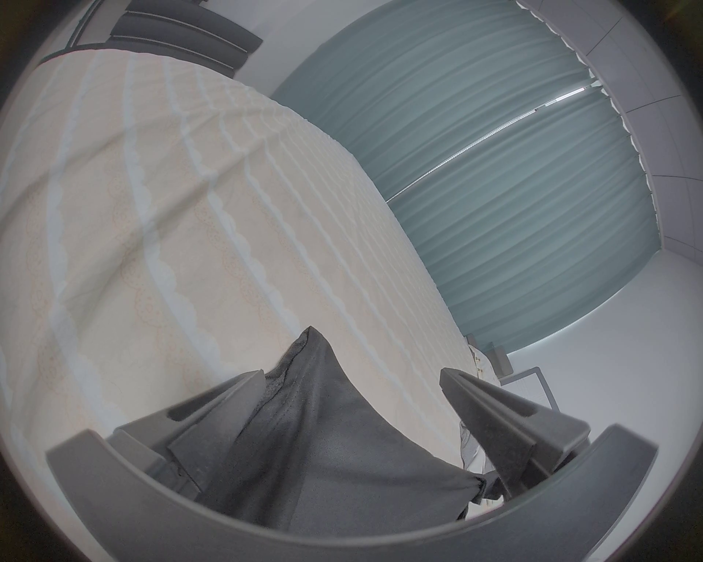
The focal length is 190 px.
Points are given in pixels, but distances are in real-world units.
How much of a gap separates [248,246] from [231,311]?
0.070 m

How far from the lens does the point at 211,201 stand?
15.2 cm

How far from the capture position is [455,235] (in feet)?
4.130

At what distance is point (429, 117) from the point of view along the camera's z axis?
3.383 feet

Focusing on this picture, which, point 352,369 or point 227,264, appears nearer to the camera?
point 227,264

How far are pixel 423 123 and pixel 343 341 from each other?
155.4 centimetres

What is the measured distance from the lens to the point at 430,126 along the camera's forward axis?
1052mm

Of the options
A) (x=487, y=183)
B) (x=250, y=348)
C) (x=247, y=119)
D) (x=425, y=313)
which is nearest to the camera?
(x=250, y=348)

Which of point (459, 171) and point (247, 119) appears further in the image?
point (459, 171)

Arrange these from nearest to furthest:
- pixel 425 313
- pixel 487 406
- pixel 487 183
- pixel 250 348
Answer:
pixel 487 406
pixel 250 348
pixel 425 313
pixel 487 183

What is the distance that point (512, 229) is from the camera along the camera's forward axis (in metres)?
1.079

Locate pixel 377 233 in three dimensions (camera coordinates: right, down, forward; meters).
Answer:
(0.081, -0.142, 0.559)

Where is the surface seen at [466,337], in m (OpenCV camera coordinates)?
(1.027, 0.507, 1.481)

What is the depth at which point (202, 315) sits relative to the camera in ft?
0.366

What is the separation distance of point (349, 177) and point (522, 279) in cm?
146.7

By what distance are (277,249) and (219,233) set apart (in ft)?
0.211

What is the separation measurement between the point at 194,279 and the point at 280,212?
0.488 feet

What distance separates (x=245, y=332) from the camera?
0.133 metres

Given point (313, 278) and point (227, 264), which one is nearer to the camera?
point (227, 264)

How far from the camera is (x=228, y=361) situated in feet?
0.370

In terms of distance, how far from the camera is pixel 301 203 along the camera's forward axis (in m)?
0.284

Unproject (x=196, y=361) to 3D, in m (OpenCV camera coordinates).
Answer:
(-0.098, 0.052, 0.096)

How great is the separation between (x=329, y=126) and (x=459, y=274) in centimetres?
158.7
